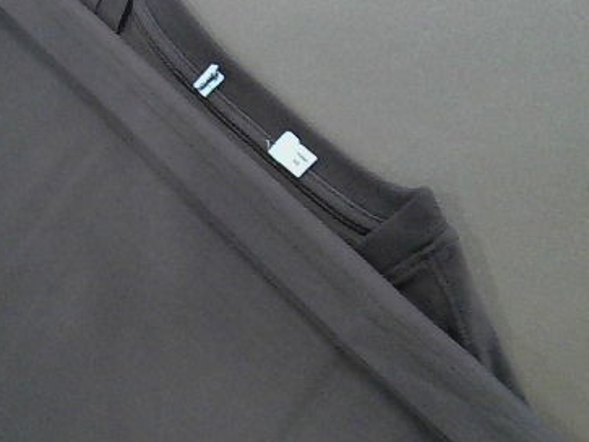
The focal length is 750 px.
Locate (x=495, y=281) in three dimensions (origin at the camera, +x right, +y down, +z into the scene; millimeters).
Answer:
(78, 24, 302)

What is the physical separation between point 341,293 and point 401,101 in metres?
0.083

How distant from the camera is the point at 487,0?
0.316m

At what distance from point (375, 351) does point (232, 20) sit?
16.2cm

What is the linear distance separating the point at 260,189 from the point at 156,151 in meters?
0.056

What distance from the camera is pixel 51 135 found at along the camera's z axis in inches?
14.40

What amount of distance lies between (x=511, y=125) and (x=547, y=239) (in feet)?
0.153

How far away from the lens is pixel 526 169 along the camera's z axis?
304 mm

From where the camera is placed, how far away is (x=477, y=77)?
31.4 cm

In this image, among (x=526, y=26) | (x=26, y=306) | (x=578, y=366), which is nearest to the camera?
(x=578, y=366)

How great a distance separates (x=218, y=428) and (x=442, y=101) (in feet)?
0.550

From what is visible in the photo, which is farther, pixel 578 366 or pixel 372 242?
pixel 372 242

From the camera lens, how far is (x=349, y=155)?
1.062ft

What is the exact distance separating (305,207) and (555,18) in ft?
0.397

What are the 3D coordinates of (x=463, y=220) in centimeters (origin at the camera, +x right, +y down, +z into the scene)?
(6.7, 0.0, 30.8)

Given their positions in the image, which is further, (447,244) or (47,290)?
(47,290)

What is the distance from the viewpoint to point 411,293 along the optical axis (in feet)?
1.013

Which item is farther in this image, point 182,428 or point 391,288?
point 182,428

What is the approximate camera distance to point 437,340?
295mm

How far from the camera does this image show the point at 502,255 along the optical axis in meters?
0.302

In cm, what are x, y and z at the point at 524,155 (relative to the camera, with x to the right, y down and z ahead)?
(8.9, -2.5, 30.5)

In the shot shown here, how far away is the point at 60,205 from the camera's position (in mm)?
361

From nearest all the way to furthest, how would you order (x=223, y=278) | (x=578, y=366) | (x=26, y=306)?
(x=578, y=366) < (x=223, y=278) < (x=26, y=306)
